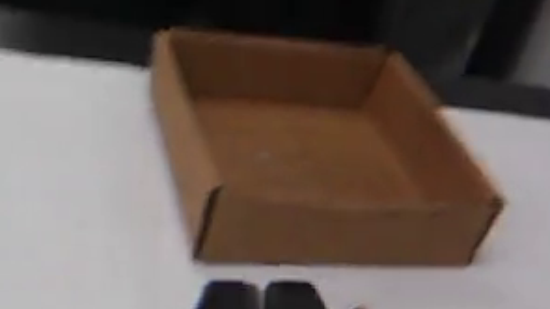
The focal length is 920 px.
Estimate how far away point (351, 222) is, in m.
0.428
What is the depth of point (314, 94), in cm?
57.1
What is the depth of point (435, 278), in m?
0.452
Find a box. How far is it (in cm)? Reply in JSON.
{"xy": [330, 229], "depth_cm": 42.8}
